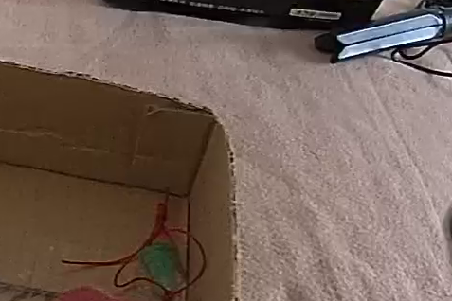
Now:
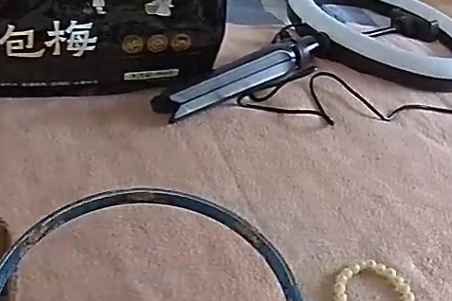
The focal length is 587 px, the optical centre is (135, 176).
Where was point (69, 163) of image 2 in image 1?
[240, 82]
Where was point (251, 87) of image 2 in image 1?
[404, 44]
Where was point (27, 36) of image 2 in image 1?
out of view
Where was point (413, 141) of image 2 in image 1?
out of view
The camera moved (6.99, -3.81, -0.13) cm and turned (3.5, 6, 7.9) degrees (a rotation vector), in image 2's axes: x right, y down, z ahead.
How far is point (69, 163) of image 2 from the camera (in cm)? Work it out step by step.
Match in image 1: (240, 82)
Lens distortion: small
Without the rotation = (240, 82) rotated by (-3.5, -6, -7.9) degrees = (166, 110)
Disparity in x = 166 - 69 = 97 px
Pixels from centre = 166 - 135 = 31 px
Depth = (focal length * move right - pixels from centre * move ahead) / disparity = (587 * 6.99 - 31 * (-0.13)) / 97 = (4103.13 - (-4.03)) / 97 = 4107.16 / 97 = 42.3 cm
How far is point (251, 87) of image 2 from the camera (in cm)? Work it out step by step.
Match in image 1: (404, 44)
Lens distortion: too large to triangulate
Depth ≈ 50.2 cm
